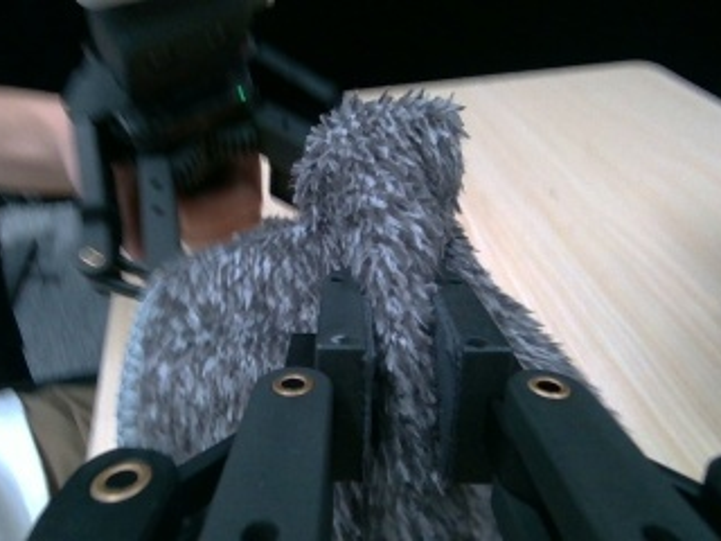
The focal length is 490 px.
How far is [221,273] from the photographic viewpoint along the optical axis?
0.097 meters

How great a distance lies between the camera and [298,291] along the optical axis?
9.5 centimetres

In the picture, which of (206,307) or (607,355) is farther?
(607,355)

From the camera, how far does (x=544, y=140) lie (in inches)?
18.51

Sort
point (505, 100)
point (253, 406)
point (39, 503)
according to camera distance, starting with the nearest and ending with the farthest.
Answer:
point (253, 406) → point (39, 503) → point (505, 100)

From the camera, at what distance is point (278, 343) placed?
91 mm

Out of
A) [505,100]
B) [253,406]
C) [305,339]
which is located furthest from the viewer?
[505,100]

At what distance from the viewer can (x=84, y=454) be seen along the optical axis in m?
0.317

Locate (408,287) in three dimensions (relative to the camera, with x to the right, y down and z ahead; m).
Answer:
(0.009, 0.003, 0.089)

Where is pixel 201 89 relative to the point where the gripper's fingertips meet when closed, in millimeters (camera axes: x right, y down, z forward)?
(-63, -73, 65)

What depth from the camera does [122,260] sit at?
153 millimetres

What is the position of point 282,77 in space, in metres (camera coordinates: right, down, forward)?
(-0.030, -0.075, 0.189)

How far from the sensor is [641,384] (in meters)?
0.275

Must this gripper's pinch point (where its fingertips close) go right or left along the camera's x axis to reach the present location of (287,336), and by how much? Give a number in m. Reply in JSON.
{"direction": "left", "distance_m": 0.018}

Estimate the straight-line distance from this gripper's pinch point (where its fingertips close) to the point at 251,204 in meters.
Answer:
0.126

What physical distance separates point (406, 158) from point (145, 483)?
7.3cm

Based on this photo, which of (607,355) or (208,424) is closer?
(208,424)

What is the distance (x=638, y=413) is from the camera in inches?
10.28

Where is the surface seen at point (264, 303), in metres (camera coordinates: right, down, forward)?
(-0.018, 0.006, 0.094)

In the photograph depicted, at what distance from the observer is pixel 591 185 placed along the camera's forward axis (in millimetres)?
416

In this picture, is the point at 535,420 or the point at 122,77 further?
the point at 122,77

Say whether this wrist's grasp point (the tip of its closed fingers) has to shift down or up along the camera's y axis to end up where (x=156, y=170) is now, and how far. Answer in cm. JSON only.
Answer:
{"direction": "up", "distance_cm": 4.1}

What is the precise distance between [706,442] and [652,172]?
26.2 centimetres

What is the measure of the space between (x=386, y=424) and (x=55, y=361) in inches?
48.31

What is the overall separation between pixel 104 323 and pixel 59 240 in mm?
403

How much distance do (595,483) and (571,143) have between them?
1.552 feet
